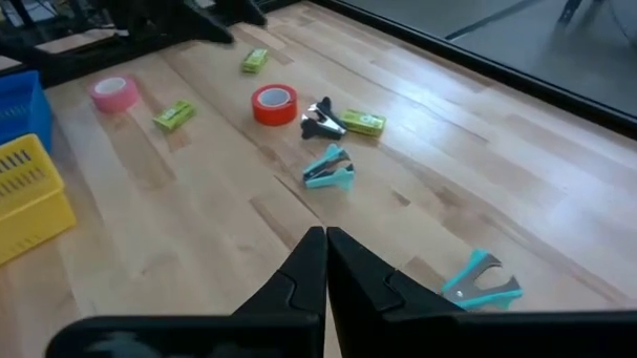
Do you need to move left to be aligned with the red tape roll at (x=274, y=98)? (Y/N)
Y.

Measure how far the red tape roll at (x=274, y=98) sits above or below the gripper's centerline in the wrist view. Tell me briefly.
About 0.6cm up.

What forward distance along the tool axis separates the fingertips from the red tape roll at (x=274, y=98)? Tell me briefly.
Around 38.1cm forward.

